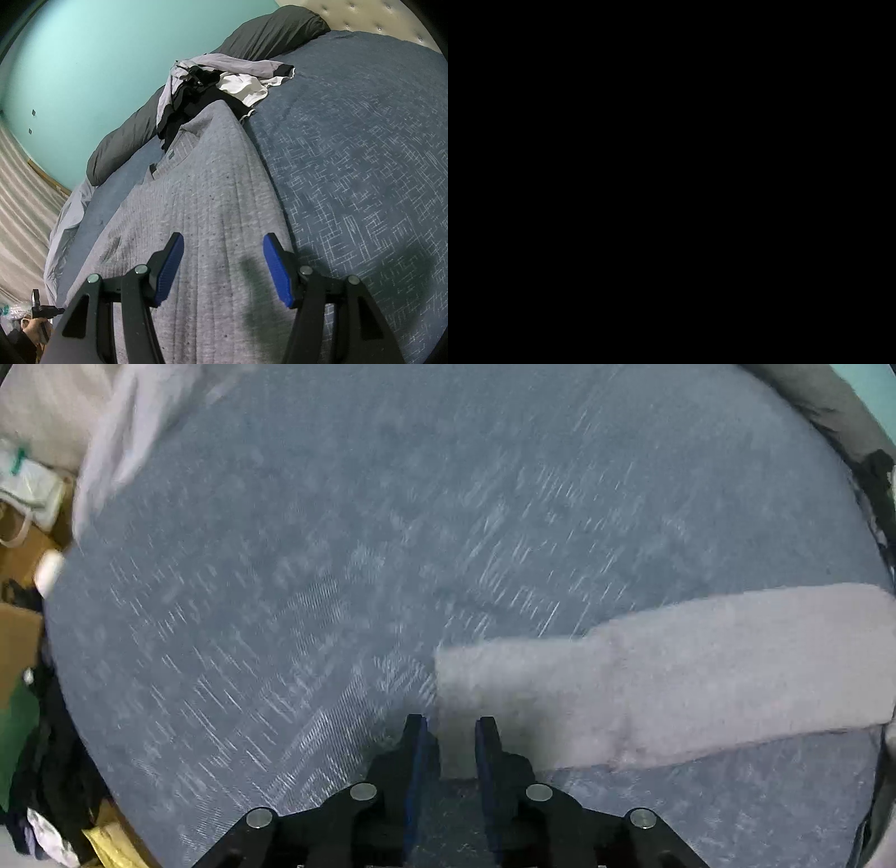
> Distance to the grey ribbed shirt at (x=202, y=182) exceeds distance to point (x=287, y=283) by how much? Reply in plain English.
166 mm behind.
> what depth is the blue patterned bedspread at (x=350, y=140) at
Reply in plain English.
Close to 170 mm.
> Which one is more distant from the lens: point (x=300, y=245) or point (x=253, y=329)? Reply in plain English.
Point (x=300, y=245) is further away.
